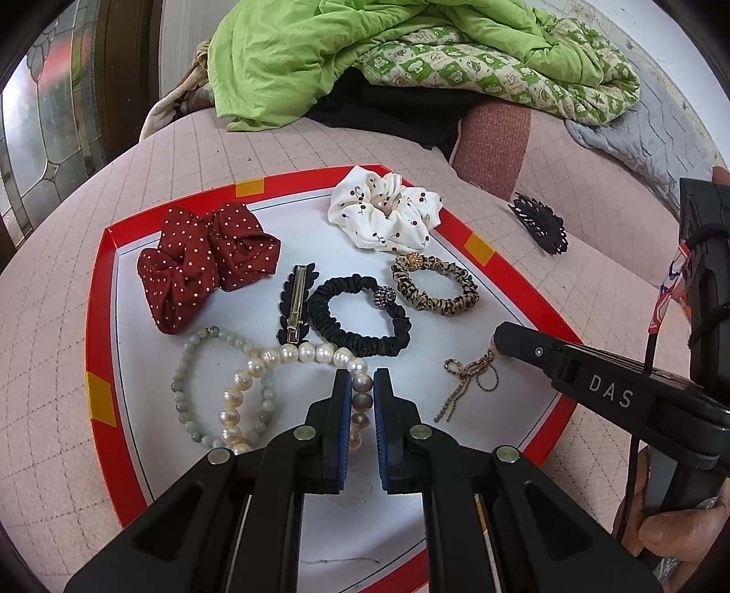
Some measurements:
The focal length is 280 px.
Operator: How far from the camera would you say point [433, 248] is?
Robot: 22.2 cm.
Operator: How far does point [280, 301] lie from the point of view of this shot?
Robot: 16.0 cm, roughly.
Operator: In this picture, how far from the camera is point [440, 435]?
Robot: Its depth is about 7.6 cm.
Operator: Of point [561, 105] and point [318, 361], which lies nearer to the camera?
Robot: It looks like point [318, 361] is nearer.
